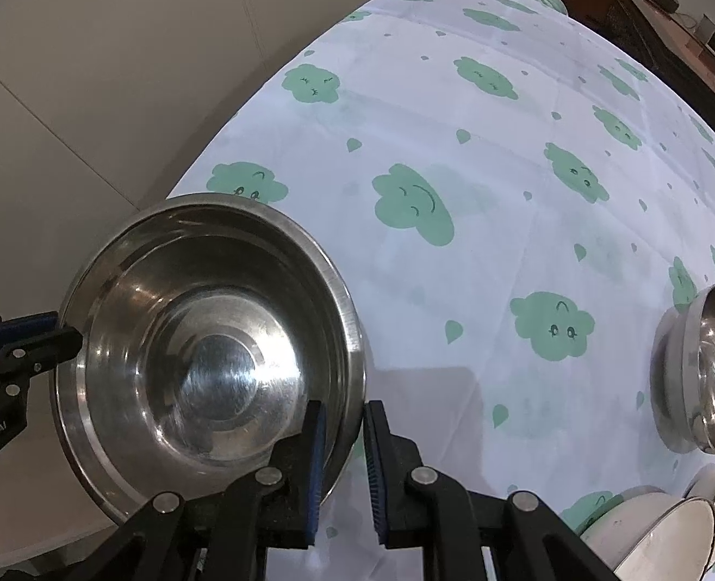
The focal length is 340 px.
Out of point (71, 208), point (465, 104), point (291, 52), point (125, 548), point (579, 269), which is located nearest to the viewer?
point (125, 548)

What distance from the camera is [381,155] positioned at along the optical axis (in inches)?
9.06

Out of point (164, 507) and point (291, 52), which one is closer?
point (164, 507)

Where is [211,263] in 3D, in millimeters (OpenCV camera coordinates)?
(-80, -16, 173)

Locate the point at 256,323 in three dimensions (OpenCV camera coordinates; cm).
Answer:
(-5.6, 1.8, 17.9)

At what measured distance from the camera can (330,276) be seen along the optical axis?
0.441ft

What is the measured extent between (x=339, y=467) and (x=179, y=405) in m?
0.114

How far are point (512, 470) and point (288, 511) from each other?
163 mm

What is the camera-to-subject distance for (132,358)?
0.552 feet

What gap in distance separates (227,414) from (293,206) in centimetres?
14.0

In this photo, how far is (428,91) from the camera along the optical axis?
0.821 feet

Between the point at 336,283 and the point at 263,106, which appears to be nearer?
the point at 336,283

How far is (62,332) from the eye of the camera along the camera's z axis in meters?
0.124

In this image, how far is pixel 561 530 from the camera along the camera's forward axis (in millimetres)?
50

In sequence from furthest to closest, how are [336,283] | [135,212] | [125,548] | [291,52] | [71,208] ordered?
[291,52]
[135,212]
[71,208]
[336,283]
[125,548]

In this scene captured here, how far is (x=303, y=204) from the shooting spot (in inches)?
8.65

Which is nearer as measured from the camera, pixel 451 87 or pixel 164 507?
pixel 164 507

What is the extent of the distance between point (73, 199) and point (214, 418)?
40.6cm

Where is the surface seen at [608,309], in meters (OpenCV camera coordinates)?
(0.183, 0.009, 0.193)

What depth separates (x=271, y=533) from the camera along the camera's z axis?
2.28 inches

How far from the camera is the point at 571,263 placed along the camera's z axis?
0.668 feet

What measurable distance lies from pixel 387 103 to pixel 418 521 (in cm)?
27.9
